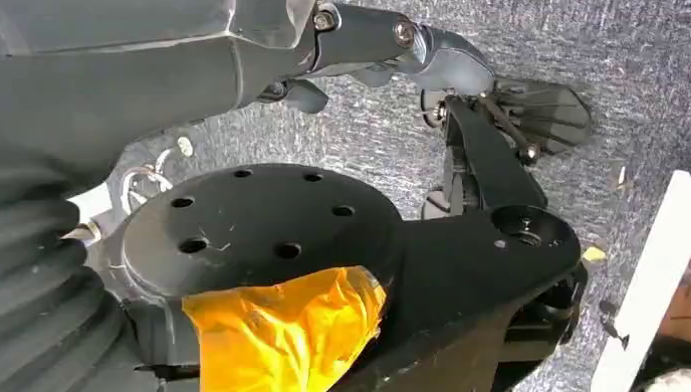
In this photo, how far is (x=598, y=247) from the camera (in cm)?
64.1

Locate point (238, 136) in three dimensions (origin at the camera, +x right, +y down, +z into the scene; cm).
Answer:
(-24.9, -14.1, 103.5)

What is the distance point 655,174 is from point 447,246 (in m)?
0.483

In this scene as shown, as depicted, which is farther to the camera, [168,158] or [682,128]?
[168,158]

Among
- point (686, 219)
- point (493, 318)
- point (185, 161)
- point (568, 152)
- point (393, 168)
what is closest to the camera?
point (493, 318)

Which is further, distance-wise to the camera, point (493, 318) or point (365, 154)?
point (365, 154)

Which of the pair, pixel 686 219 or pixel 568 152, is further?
pixel 568 152

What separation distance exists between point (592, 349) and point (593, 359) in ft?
0.078

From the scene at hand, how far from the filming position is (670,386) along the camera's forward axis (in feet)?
1.824

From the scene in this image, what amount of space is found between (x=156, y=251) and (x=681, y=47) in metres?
0.610

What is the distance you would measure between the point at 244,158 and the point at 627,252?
2.682 feet

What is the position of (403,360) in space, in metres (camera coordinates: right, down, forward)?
(0.024, 0.068, 0.177)

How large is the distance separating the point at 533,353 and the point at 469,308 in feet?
0.234

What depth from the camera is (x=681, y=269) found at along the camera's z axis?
44.5 cm

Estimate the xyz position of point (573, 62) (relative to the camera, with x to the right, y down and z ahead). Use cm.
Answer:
(31.1, -18.2, 55.9)

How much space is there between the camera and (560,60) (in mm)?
566

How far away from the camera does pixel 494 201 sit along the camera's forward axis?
0.308 metres

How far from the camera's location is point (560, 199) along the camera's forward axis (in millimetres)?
643

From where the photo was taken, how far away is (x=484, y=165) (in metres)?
0.369

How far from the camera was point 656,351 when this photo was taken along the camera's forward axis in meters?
0.588

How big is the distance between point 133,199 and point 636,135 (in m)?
1.272

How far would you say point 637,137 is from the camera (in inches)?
21.62

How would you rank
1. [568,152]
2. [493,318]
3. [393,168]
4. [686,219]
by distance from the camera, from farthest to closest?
1. [393,168]
2. [568,152]
3. [686,219]
4. [493,318]
